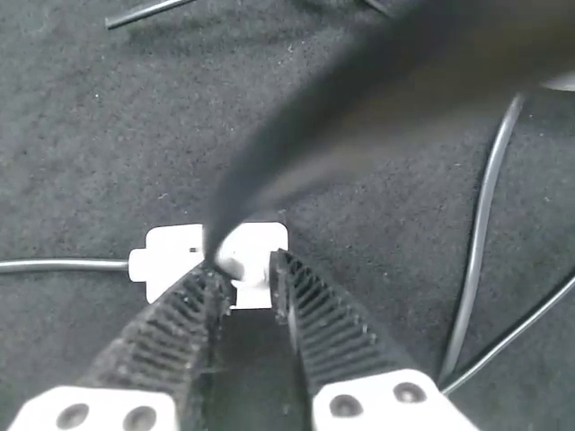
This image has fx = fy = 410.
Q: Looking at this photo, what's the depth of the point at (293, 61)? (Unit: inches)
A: 6.2
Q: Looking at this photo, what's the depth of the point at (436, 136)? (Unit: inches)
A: 6.3
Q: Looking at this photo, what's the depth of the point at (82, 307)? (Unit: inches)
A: 6.1
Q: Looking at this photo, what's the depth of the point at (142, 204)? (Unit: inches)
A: 6.1
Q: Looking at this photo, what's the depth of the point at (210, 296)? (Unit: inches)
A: 4.2
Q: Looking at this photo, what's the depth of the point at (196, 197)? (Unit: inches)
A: 6.2
